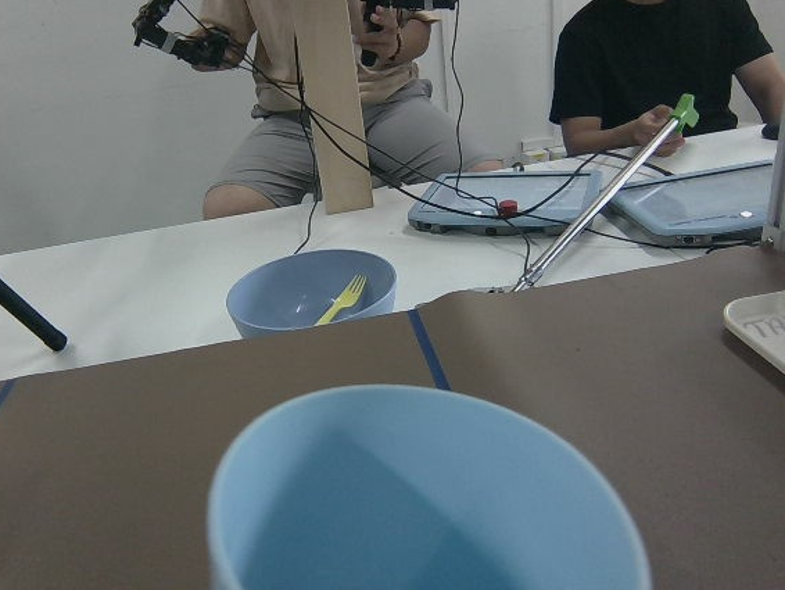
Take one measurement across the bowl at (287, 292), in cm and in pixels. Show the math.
Physical size ~ 19.5 cm
Edges: (226, 303), (394, 274)
Size in pixels = sqrt((394 - 226)**2 + (303 - 274)**2) = 170 px
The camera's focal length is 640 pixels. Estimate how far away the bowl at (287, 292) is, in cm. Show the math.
Distance = focal length * physical size / size in pixels = 640 * 19.5 / 170 = 73.4 cm
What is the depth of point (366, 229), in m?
1.119
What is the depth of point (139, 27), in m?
1.195
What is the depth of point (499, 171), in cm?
119.2
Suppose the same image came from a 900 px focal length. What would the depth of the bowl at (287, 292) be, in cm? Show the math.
Distance = focal length * physical size / size in pixels = 900 * 19.5 / 170 = 103.2 cm
